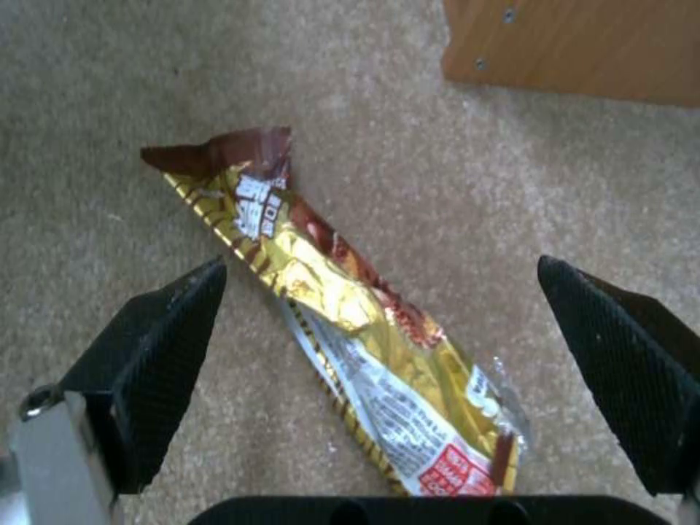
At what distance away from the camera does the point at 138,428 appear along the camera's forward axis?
0.075 m

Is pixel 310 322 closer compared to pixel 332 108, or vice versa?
pixel 310 322

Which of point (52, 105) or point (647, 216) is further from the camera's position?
point (647, 216)

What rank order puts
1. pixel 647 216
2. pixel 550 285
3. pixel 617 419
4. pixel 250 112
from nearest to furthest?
1. pixel 617 419
2. pixel 550 285
3. pixel 250 112
4. pixel 647 216

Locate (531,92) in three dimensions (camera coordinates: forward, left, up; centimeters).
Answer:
(26.9, -13.7, 9.6)

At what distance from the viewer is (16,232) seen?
0.525 feet

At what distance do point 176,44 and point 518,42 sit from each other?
0.215m

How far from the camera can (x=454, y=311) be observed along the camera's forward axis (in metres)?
0.204

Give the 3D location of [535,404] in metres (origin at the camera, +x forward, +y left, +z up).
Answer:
(0.200, -0.105, -0.061)

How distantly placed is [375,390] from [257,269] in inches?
2.56

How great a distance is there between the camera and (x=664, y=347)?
0.074 meters

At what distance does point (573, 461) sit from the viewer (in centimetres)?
19.6

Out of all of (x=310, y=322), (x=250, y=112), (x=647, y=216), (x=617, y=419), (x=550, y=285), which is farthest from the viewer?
(x=647, y=216)

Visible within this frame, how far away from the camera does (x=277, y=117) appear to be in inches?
8.22

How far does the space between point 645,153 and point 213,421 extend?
13.55 inches

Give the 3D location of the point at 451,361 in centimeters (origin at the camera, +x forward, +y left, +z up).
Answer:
(16.1, -4.6, -3.4)

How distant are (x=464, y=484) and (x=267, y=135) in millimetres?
155

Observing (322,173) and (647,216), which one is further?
(647,216)

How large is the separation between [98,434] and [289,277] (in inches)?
3.62

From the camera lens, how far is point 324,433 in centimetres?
16.9

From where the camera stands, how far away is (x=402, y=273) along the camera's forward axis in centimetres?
20.2

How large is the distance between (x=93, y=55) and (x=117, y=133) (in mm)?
40

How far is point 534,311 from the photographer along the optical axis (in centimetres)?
21.6
